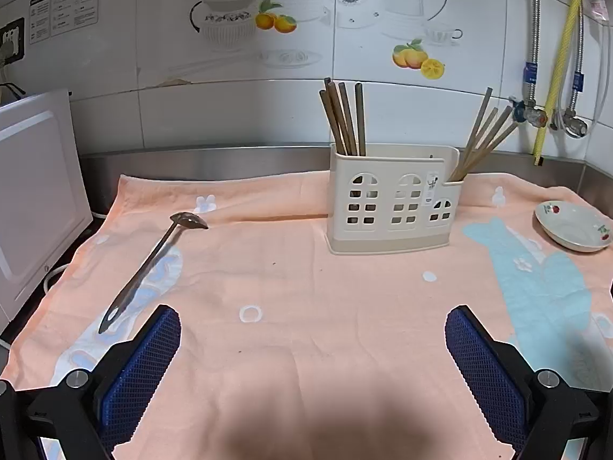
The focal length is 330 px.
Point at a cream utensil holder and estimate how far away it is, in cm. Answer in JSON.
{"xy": [390, 201], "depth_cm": 43.0}
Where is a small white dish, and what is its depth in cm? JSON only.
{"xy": [577, 228], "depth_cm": 51.6}
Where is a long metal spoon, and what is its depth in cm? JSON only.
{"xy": [189, 220], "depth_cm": 47.8}
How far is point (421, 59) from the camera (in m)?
0.500
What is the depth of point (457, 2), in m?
0.452
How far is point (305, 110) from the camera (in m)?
0.530
